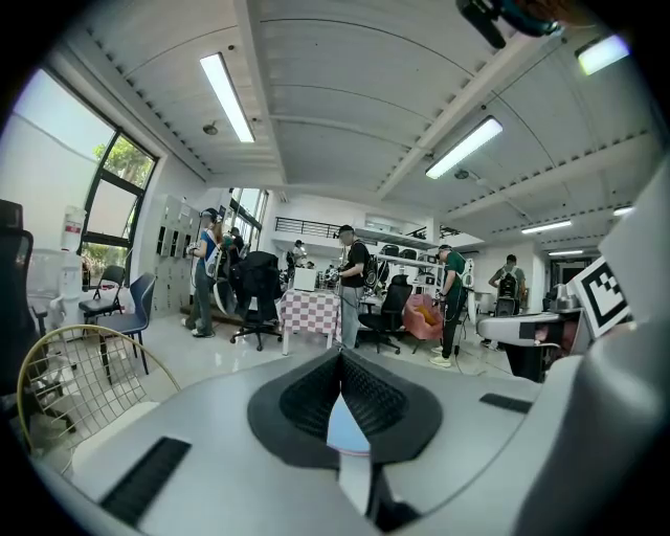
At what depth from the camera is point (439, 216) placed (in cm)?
332.2

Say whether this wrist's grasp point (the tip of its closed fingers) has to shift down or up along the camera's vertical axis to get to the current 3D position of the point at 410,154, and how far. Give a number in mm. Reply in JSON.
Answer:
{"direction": "up", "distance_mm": 1732}

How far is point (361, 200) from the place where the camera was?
310.5cm

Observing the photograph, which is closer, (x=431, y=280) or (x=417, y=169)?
(x=417, y=169)

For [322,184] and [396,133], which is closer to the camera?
[396,133]

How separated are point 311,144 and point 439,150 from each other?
1.857 meters

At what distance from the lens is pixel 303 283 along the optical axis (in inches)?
72.09

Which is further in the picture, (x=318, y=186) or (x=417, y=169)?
(x=318, y=186)

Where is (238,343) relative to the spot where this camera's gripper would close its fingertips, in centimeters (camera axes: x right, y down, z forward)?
(-124.8, 82.9, 154.7)

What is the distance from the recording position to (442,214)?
10.933 ft

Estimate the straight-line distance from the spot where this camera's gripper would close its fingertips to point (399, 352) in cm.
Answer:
229.5

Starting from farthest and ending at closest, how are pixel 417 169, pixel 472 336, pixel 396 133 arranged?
pixel 472 336, pixel 417 169, pixel 396 133

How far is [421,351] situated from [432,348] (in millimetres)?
262

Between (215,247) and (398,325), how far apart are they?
2537mm

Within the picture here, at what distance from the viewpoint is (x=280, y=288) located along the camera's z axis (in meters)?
1.872

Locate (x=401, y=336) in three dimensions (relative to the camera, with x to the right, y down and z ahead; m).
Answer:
(1.127, 1.167, 2.647)

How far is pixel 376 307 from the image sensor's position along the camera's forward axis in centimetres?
254.7

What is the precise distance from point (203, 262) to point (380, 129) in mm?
2742

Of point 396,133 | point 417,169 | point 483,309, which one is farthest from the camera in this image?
point 483,309

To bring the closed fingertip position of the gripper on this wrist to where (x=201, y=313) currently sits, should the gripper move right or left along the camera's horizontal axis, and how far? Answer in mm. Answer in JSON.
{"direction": "left", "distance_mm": 1743}

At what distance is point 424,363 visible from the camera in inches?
67.88

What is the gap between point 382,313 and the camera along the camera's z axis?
2.390 m

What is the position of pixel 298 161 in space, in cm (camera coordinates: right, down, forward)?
(-71.0, -195.4, 241.9)

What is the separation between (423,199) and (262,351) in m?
4.022

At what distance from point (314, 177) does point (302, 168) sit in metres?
0.348

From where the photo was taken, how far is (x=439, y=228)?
3338 mm

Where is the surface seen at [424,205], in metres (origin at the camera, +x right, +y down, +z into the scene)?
(2.013, -1.575, 3.318)
